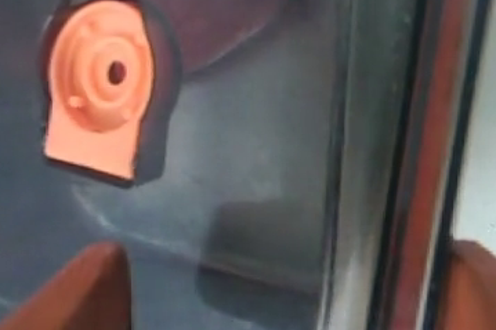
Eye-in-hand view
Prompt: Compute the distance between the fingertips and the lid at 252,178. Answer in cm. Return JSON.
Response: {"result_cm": 9.5}

